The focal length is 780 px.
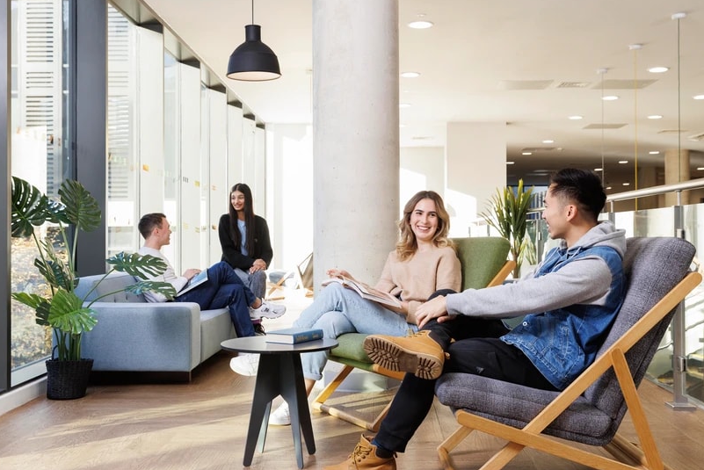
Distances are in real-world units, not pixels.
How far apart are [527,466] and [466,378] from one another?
70cm

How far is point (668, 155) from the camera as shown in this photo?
57.7 feet

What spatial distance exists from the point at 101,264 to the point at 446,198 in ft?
29.1

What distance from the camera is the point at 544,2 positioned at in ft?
23.0

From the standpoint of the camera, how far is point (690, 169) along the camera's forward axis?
19508 millimetres

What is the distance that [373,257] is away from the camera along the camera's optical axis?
4668 mm

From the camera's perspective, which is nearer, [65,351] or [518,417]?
[518,417]

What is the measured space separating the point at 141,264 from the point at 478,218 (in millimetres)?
8567

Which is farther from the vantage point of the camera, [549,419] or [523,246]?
[523,246]

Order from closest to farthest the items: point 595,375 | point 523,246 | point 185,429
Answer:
point 595,375 → point 185,429 → point 523,246

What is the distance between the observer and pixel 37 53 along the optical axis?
17.5 ft

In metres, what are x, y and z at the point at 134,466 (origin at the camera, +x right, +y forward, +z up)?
(-0.87, 3.14, -0.93)

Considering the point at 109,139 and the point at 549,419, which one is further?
the point at 109,139

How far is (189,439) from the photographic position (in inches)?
141

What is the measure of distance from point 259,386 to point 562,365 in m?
1.19

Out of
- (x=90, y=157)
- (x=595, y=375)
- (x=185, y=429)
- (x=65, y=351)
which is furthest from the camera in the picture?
(x=90, y=157)

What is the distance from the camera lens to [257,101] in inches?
492

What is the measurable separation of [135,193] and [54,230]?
180 cm

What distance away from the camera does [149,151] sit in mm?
7639

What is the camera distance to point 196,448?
3424mm

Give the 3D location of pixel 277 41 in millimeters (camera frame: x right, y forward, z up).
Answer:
(-798, 8377, 2066)

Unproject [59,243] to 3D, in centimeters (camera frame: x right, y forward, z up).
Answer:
(-206, 553, -6)

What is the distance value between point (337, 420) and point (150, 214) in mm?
2520
